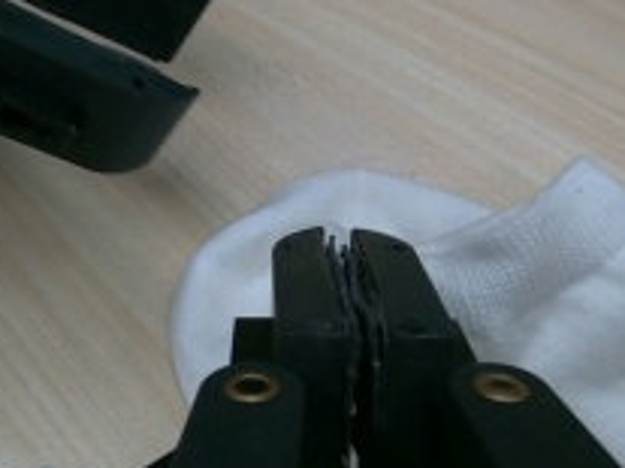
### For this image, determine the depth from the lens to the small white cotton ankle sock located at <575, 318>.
9.4 cm

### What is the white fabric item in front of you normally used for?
It looks like a sock, which is worn on the foot to keep it warm and comfortable.

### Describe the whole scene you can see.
My black gripper jaws are in the foreground, in front of a white fabric item with a ribbed section that looks like a sock. It lies on a light, wood-grained surface. Part of another dark object, which looks like robotic equipment, is at the upper left.

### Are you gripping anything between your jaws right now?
My jaws look closed together over the white fabric, but I can't tell for sure whether they are pinching any of it.

